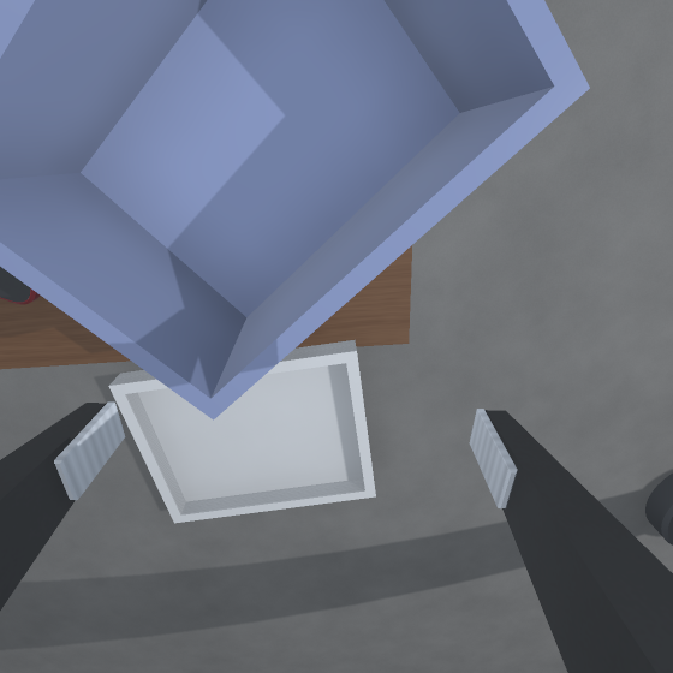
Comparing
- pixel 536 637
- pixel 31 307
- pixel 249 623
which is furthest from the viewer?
pixel 536 637

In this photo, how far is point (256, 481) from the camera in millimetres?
297

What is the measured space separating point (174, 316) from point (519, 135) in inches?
6.11

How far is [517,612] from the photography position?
395 mm

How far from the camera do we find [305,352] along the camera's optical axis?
0.243m

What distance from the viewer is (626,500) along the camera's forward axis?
32.7 cm

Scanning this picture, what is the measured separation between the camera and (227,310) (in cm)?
22.3

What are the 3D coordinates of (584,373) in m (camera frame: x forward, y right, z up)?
(0.268, 0.175, -0.026)

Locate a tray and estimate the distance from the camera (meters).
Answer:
[257,438], 0.278 meters

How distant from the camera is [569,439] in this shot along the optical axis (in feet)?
0.966

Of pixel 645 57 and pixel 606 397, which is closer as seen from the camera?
pixel 645 57

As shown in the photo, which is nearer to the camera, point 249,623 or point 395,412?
point 395,412

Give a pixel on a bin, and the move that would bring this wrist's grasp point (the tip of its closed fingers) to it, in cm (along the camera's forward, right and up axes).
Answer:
(250, 159), offset (9.9, -3.4, 11.5)

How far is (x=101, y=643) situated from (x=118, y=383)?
0.338m

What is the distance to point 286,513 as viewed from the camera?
1.045ft

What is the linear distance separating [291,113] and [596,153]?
16.5 centimetres

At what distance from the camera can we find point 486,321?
0.248 metres

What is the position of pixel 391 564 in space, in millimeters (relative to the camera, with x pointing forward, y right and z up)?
(353, 51, -211)

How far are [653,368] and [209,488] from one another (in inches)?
13.31
